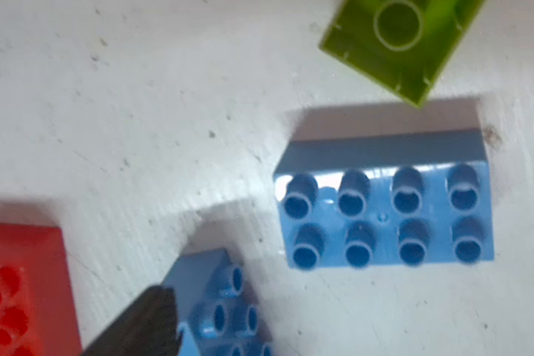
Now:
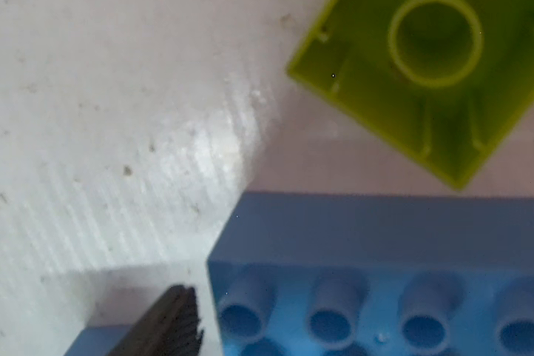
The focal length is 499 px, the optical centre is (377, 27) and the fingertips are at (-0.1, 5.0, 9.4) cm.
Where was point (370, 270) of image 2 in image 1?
[372, 172]
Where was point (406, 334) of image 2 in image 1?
[396, 205]
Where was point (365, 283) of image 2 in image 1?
[369, 182]
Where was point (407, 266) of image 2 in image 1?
[394, 166]
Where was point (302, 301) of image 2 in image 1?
[333, 194]
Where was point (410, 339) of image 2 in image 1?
[399, 208]
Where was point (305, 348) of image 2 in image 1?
[335, 228]
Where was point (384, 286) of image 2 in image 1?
[380, 181]
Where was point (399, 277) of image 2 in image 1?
[389, 174]
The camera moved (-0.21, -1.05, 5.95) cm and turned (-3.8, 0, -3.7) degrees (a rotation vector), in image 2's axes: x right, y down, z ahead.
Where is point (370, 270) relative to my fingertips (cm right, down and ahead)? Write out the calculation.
Same point in image 1: (372, 172)
Lens distortion: small
With the camera's turn undone = (372, 172) rotated by (3.8, 0, 3.7) degrees = (364, 136)
Parallax in y = 136 − 270 = -134 px
Pixels from centre = 136 − 27 = 109 px
Depth = (focal length × move down − pixels from centre × move ahead) ÷ parallax = (499 × (-1.05) − 109 × 5.95) ÷ (-134) = (-523.95 − 648.55) ÷ (-134) = -1172.5 ÷ (-134) = 8.8 cm
Right of the camera ≈ -0.1 cm
Down from the camera ≈ 4.0 cm
From the fingertips = (right, down, depth) − fingertips = (-0.1, 4.0, 8.8) − (-0.1, 5.0, 9.4) = (0.0, -1.0, -0.6) cm
Between the fingers? maybe
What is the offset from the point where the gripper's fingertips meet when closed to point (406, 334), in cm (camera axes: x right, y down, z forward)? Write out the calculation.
Same point in image 1: (396, 205)
Lens distortion: small
With the camera's turn undone = (396, 205) rotated by (3.8, 0, 3.7) degrees = (385, 169)
Parallax in y = 169 − 334 = -165 px
Pixels from centre = 169 − 27 = 142 px
Depth = (focal length × move down − pixels from centre × move ahead) ÷ parallax = (499 × (-1.05) − 142 × 5.95) ÷ (-165) = (-523.95 − 844.9) ÷ (-165) = -1368.85 ÷ (-165) = 8.3 cm
Right of the camera ≈ 0.5 cm
Down from the camera ≈ 4.8 cm
From the fingertips = (right, down, depth) − fingertips = (0.5, 4.8, 8.3) − (-0.1, 5.0, 9.4) = (0.6, -0.2, -1.1) cm
Between the fingers? yes
